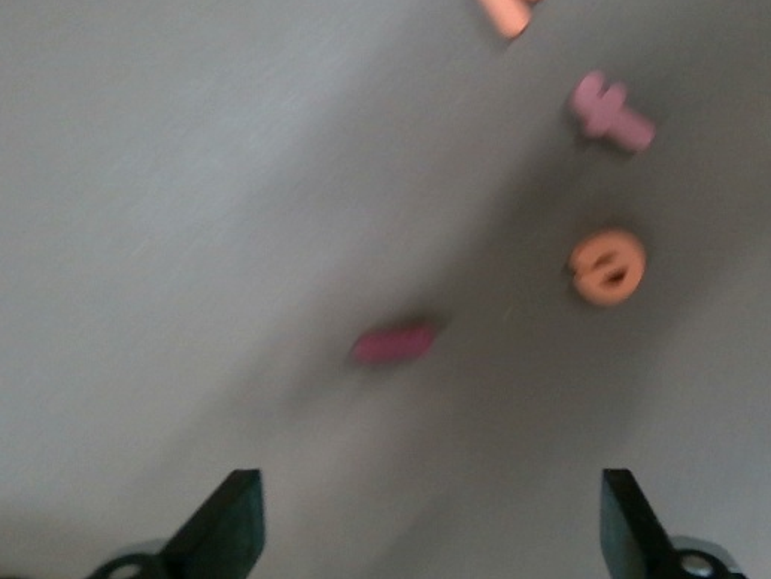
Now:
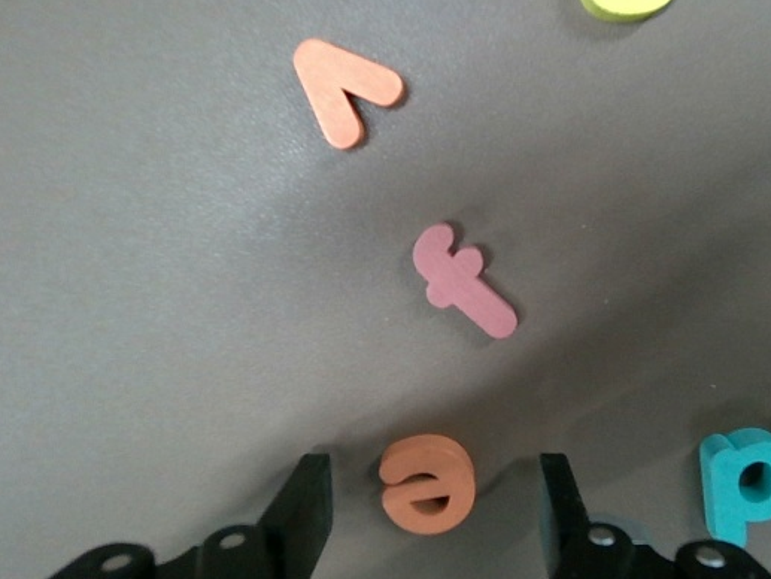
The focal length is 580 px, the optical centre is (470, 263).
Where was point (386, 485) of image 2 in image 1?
[579, 276]
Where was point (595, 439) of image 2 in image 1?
[714, 210]
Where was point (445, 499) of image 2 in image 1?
[622, 276]
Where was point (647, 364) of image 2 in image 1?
[741, 148]
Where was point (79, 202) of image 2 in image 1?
[330, 114]
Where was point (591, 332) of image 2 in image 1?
[699, 132]
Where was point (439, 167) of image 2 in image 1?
[579, 34]
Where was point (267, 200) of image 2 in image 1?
[464, 84]
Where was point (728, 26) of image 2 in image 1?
out of view
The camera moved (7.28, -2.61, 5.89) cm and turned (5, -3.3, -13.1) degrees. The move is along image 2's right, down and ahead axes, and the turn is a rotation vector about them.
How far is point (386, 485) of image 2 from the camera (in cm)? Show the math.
Same point in image 1: (579, 276)
Lens distortion: small
With the camera's turn undone = (579, 276) rotated by (-5, 3.3, 13.1) degrees = (603, 356)
Disparity in x = 603 - 386 = 217 px
Pixels from centre = 603 - 470 = 133 px
Depth = (focal length · move right - pixels from centre · move ahead) / disparity = (580 · 7.28 - 133 · 5.89) / 217 = (4222.4 - 783.37) / 217 = 3439.03 / 217 = 15.8 cm
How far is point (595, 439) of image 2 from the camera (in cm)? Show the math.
Same point in image 1: (714, 210)
Lens distortion: small
With the camera's turn undone = (714, 210) rotated by (-5, 3.3, 13.1) degrees = (754, 322)
Disparity in x = 754 - 595 = 159 px
Pixels from centre = 754 - 470 = 284 px
Depth = (focal length · move right - pixels from centre · move ahead) / disparity = (580 · 7.28 - 284 · 5.89) / 159 = (4222.4 - 1672.76) / 159 = 2549.64 / 159 = 16.0 cm
